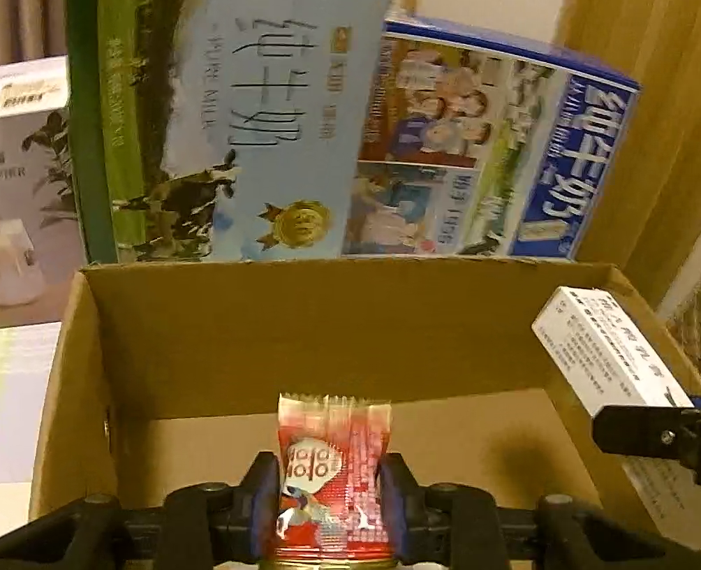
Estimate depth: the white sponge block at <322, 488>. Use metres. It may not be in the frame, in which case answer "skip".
skip
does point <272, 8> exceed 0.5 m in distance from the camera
no
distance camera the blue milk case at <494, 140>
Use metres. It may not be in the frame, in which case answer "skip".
about 0.439 m
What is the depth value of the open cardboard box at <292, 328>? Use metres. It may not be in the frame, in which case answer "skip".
about 0.293 m
